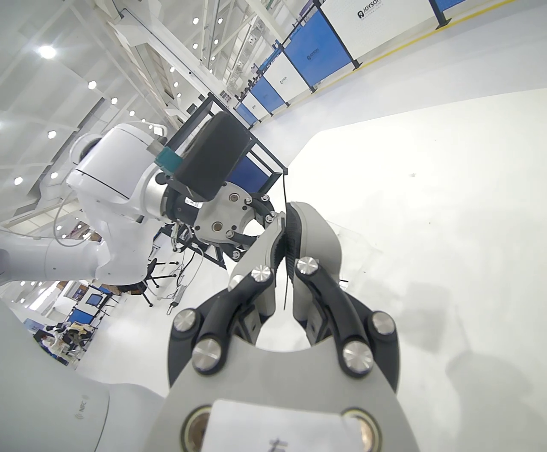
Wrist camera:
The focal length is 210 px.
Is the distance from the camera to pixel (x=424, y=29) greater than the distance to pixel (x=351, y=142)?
Yep.

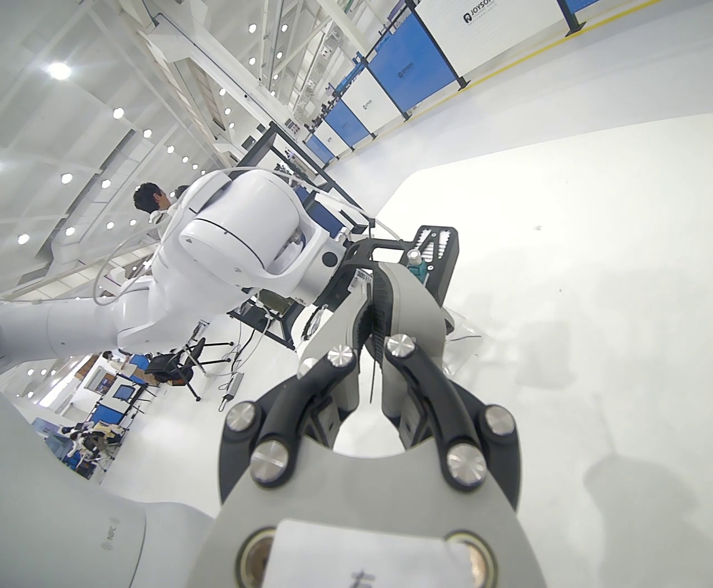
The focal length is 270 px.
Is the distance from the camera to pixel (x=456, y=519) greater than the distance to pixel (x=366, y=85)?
Nope.

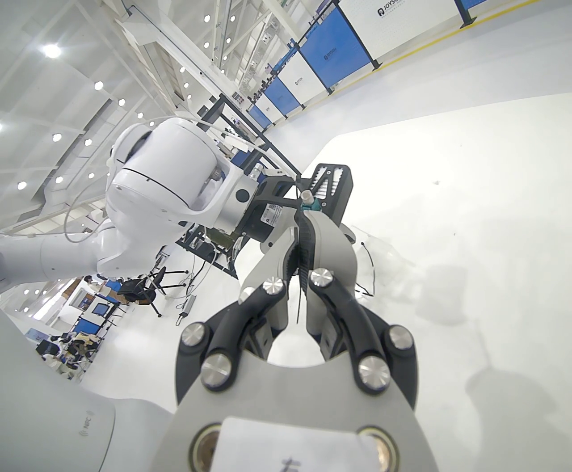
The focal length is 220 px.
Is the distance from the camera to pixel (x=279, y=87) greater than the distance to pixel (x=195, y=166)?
Yep.

